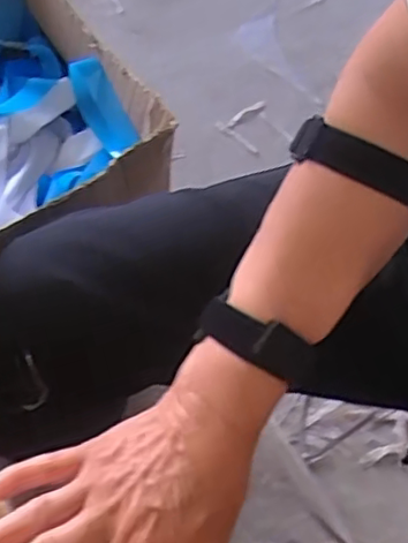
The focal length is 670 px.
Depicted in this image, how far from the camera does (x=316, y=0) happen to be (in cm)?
122.1

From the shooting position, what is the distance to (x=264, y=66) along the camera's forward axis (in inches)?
46.31

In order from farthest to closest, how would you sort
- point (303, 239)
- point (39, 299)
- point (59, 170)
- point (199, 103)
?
1. point (199, 103)
2. point (59, 170)
3. point (39, 299)
4. point (303, 239)

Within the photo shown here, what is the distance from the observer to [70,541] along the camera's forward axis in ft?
1.155

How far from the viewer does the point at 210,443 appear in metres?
0.372

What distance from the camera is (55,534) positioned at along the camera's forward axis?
0.354m

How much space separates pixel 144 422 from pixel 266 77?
89.3cm

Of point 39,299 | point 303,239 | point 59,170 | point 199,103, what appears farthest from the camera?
point 199,103

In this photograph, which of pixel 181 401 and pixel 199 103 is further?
pixel 199 103

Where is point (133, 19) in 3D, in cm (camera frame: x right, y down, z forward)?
(-13.0, -46.7, 120.2)

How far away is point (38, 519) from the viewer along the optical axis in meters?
0.362

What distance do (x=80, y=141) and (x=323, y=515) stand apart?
1.840 ft

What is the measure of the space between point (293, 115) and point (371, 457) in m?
0.548

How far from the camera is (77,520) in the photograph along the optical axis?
36.1cm

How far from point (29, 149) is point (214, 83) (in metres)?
0.532

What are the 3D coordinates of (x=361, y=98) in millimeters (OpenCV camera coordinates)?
(78, -86, 336)

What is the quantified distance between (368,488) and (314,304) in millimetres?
615

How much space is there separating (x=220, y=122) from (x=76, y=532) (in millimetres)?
861

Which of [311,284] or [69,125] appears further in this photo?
[69,125]

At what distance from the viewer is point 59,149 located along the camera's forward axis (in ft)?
2.393

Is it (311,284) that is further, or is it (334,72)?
(334,72)

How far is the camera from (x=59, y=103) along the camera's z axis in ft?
2.346

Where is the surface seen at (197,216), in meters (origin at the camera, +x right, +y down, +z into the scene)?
(-0.005, -0.041, 0.497)
